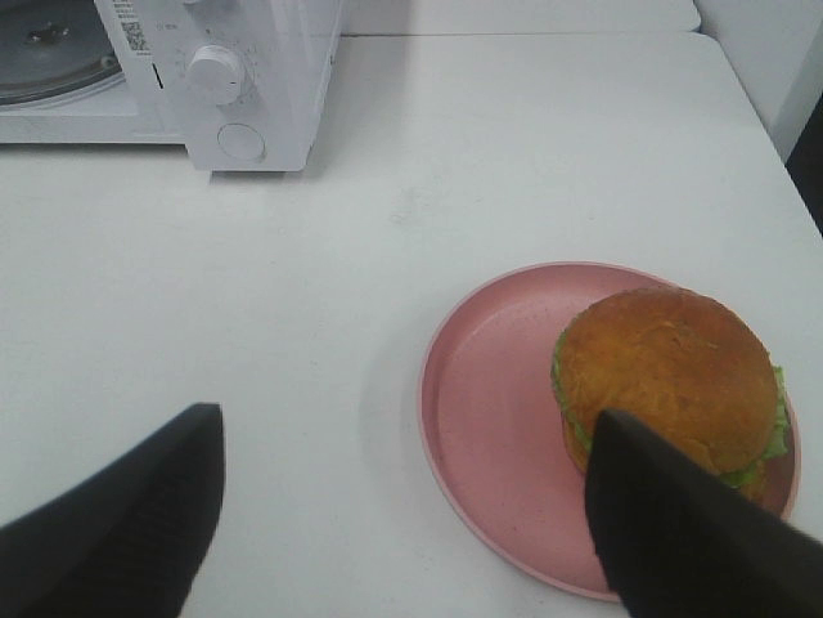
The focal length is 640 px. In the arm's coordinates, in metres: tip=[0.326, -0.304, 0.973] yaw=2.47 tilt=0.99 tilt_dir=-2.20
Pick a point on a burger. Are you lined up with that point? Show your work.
Burger: pixel (662, 366)
Where the gripper would land, going straight down: below the image
Error right in the image ≈ 0.105 m
Error up in the image ≈ 0.091 m
Image right, in the arm's axes = (cos(yaw), sin(yaw)) = (cos(2.47), sin(2.47)) = (-0.783, 0.622)
Image up, in the arm's axes = (-sin(yaw), cos(yaw)) = (-0.622, -0.783)
Move = error right · image right + error up · image up = 0.105 · (-0.783, 0.622) + 0.091 · (-0.622, -0.783) = (-0.139, -0.006) m
New position = tip + move = (0.326, -0.304) + (-0.139, -0.006) = (0.187, -0.310) m
Length of the move = √((-0.139)² + (-0.006)²) = 0.139 m
Lined up (within 0.02 m)? 0.139 ≥ 0.02, so no
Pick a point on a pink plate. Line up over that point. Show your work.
Pink plate: pixel (494, 412)
Where the gripper would land, going straight down: below the image
Error right in the image ≈ 0.039 m
Error up in the image ≈ 0.114 m
Image right, in the arm's axes = (cos(yaw), sin(yaw)) = (cos(2.47), sin(2.47)) = (-0.783, 0.622)
Image up, in the arm's axes = (-sin(yaw), cos(yaw)) = (-0.622, -0.783)
Move = error right · image right + error up · image up = 0.039 · (-0.783, 0.622) + 0.114 · (-0.622, -0.783) = (-0.101, -0.065) m
New position = tip + move = (0.326, -0.304) + (-0.101, -0.065) = (0.225, -0.369) m
Length of the move = √((-0.101)² + (-0.065)²) = 0.120 m
Lined up to begin with (within 0.02 m)? 0.120 ≥ 0.02, so no
